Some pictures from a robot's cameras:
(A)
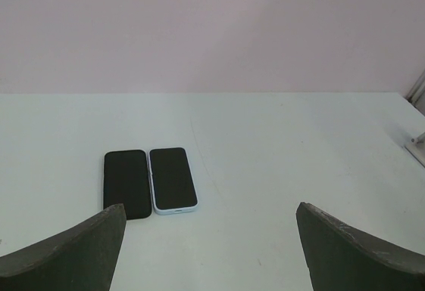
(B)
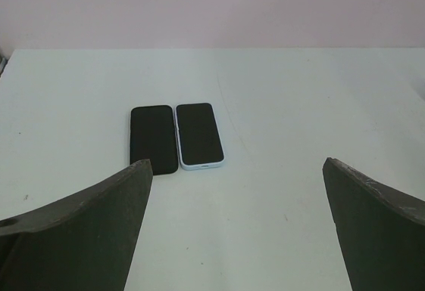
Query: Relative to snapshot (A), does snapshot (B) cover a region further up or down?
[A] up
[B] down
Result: [B]
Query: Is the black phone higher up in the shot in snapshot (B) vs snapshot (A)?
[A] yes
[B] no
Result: [A]
